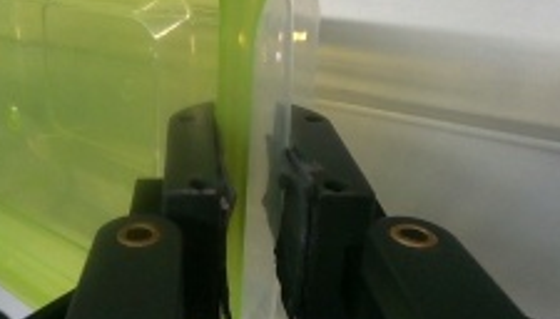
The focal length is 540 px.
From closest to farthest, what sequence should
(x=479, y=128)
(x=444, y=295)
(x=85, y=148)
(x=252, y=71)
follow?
(x=444, y=295) → (x=252, y=71) → (x=85, y=148) → (x=479, y=128)

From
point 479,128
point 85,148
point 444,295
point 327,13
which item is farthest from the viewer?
point 327,13

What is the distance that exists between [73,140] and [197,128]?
0.285 ft

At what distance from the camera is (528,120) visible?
0.171 meters

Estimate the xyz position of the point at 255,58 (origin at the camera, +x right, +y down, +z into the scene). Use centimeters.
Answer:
(-0.4, -1.6, 8.7)

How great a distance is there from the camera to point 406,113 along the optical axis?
0.640 ft

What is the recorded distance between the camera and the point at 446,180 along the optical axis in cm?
18.6

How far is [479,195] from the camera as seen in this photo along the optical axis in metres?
0.180

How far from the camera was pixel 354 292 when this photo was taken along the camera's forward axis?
81 mm

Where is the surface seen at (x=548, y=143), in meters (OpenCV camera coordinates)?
(0.079, -0.005, 0.177)

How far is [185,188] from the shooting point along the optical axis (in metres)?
0.075

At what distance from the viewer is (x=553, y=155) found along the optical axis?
6.94 inches

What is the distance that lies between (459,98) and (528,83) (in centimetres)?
1.9

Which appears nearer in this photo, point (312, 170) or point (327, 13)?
point (312, 170)

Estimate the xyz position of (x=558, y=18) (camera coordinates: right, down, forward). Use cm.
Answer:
(8.4, -4.3, 17.8)

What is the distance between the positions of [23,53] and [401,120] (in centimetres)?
13.1

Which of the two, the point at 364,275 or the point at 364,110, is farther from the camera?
the point at 364,110

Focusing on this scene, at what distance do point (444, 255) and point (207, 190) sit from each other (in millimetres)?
31

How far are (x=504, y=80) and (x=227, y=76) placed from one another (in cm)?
11.6

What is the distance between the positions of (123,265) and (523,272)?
0.448 feet

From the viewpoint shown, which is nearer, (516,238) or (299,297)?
(299,297)

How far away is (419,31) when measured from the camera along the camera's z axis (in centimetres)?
19.4

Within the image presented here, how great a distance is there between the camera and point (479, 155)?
0.185 metres
